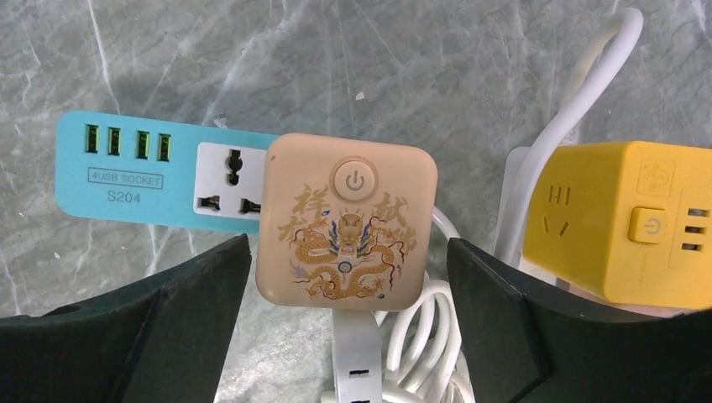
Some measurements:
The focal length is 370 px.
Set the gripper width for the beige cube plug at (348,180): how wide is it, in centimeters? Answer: 5.4
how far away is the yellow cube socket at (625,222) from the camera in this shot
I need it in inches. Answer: 5.0
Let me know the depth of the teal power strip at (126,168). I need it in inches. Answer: 6.5
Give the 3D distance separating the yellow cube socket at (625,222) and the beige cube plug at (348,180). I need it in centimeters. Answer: 9.9
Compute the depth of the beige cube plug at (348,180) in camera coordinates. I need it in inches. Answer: 4.5
